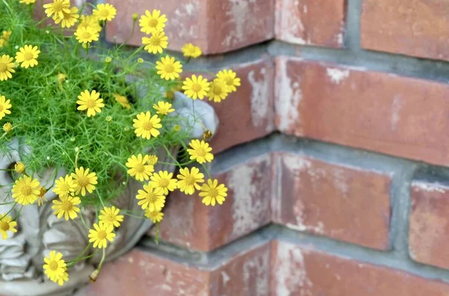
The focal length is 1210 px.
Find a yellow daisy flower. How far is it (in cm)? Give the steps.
Location: (55, 266)
Edges: (53, 250), (55, 282)
Apparent size = sqrt((55 - 53)^2 + (282 - 250)^2) = 32 px
True size: about 2.4 cm
Depth = focal length * true size / apparent size = 1210 * 2.4 / 32 = 90.8 cm
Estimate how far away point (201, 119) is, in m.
0.962
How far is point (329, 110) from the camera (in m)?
1.005
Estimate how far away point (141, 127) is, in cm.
91.4
